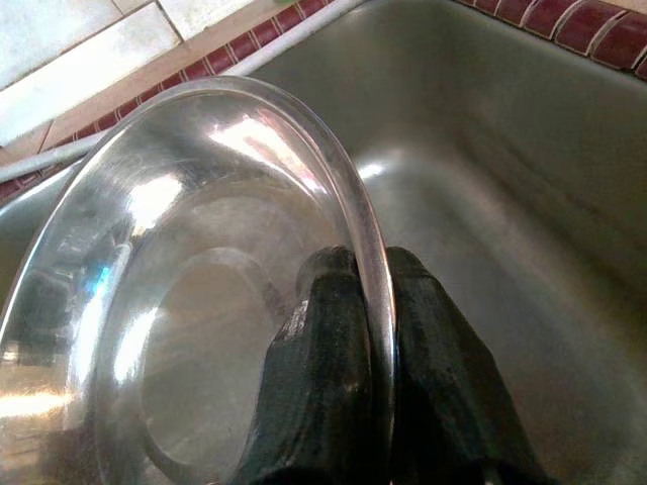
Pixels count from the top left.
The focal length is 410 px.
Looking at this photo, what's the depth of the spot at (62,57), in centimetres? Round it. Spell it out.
Thirty-two centimetres
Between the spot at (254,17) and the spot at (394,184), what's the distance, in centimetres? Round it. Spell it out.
Seventeen centimetres
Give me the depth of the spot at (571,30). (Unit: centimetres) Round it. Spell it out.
Seventeen centimetres
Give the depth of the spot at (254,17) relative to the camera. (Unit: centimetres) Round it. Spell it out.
Thirty centimetres
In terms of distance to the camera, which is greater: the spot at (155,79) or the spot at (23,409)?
The spot at (155,79)
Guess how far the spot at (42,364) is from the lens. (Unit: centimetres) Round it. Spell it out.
Sixteen centimetres
